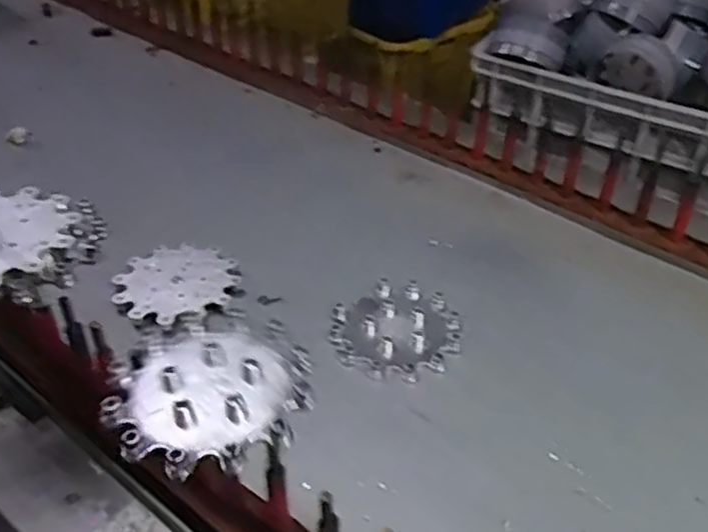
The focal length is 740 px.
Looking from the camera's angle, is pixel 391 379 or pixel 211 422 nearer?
pixel 211 422

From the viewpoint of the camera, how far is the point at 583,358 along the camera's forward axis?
2.603 feet

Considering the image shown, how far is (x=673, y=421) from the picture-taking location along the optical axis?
2.418 feet

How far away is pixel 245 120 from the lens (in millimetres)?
1363

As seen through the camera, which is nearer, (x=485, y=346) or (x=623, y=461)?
(x=623, y=461)

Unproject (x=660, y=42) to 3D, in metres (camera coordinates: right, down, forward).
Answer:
(0.610, -0.444, 1.458)

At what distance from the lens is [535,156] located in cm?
105.2

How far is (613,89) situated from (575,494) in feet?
3.453

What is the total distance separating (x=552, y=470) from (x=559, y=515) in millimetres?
46

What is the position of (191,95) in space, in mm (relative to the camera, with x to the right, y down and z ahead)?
(-315, -330, 1428)

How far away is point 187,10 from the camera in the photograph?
4.697 ft

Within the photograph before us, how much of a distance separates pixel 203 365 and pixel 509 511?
31.7 centimetres

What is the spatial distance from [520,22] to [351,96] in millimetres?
525

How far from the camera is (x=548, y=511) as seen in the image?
67.0 cm

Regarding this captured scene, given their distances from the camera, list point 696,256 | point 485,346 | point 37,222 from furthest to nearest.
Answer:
point 696,256, point 485,346, point 37,222

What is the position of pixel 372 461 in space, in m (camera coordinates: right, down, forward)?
(0.018, 0.187, 0.705)

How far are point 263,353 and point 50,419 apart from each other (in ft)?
1.071

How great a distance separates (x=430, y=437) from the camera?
2.418 feet

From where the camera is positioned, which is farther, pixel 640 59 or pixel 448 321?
pixel 640 59

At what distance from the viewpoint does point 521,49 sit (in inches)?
61.51

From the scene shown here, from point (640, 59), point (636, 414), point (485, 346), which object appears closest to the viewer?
point (636, 414)

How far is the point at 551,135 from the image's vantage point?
102.9 cm

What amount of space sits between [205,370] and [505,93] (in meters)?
1.196
